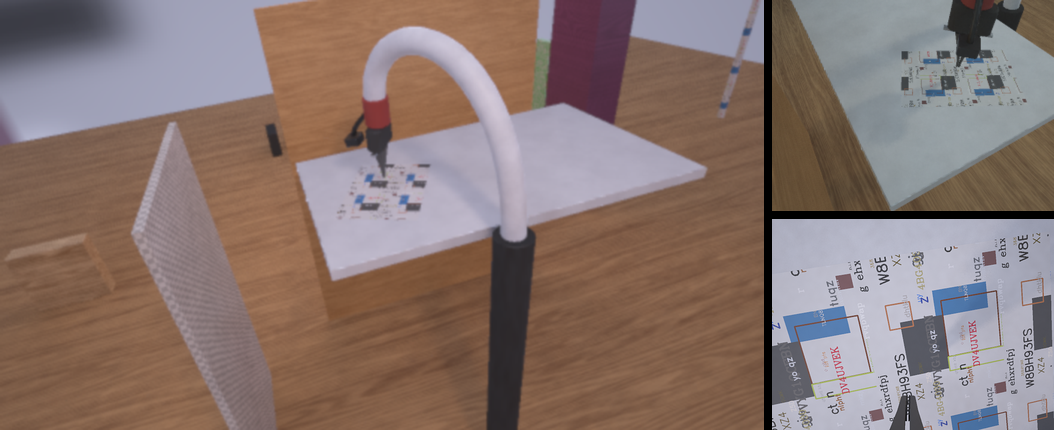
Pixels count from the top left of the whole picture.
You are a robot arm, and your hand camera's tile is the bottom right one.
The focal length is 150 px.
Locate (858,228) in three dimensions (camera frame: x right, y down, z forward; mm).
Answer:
(-41, -73, 115)

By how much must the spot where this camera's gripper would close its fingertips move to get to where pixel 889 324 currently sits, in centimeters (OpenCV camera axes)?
(-1.7, -5.1, 2.3)

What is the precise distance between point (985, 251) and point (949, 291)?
44 mm

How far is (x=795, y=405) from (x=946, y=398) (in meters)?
0.133

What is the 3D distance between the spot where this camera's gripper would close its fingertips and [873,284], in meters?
0.089

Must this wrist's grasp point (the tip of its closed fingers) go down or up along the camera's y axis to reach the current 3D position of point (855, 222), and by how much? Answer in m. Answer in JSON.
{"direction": "up", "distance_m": 0.127}

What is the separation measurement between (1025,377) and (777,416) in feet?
0.744

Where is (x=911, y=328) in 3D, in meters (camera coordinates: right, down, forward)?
(-0.002, 0.004, 0.131)

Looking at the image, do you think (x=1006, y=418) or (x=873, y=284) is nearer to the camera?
(x=873, y=284)

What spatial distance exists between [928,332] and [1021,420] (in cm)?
13.5

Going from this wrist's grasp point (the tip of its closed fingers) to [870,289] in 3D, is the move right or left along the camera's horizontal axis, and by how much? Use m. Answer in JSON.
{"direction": "left", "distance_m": 0.031}

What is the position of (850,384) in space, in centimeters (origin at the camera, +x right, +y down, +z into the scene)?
(-5.5, 5.3, 13.3)

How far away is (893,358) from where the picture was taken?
0.437 feet

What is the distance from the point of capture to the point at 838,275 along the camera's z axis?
0.390 feet

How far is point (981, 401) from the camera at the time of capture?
0.485ft

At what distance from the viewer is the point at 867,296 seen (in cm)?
12.3

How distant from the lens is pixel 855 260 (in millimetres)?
119

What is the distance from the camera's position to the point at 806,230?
4.43 inches

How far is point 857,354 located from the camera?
5.10 inches

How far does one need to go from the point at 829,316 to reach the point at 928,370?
95mm

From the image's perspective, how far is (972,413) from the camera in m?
0.149

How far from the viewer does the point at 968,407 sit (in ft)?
0.484

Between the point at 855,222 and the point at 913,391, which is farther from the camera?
the point at 913,391

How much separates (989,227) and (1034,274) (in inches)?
2.26

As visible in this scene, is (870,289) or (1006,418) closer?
(870,289)
